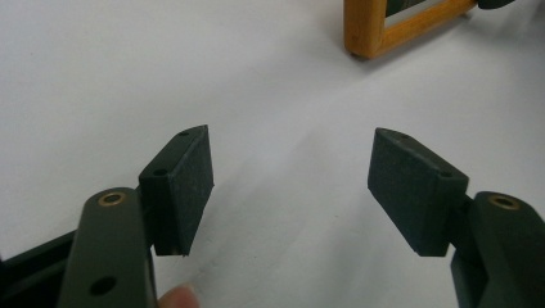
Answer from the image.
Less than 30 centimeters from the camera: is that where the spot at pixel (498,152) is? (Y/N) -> Y
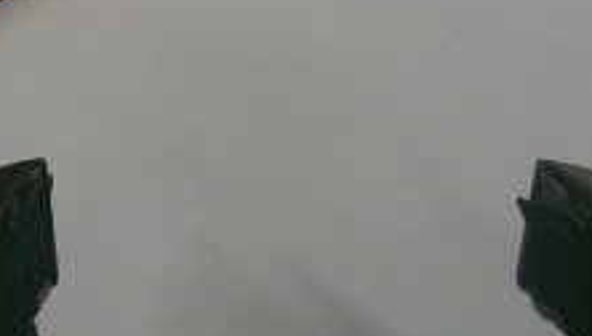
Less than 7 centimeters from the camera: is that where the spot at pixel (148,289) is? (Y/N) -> N
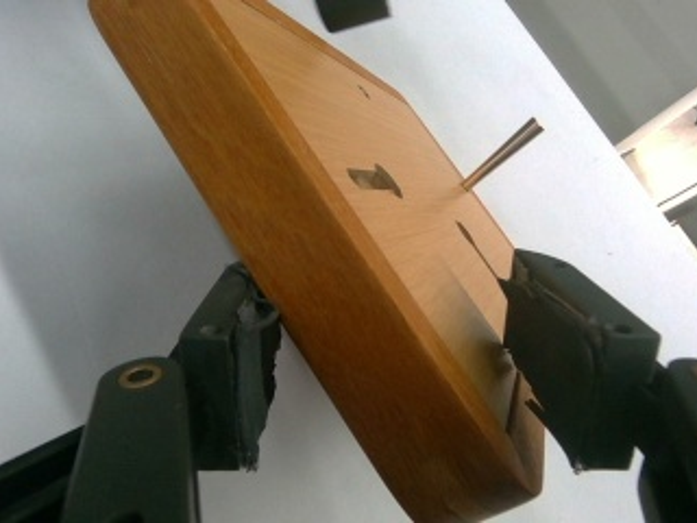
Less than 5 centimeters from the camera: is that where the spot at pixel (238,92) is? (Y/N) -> N
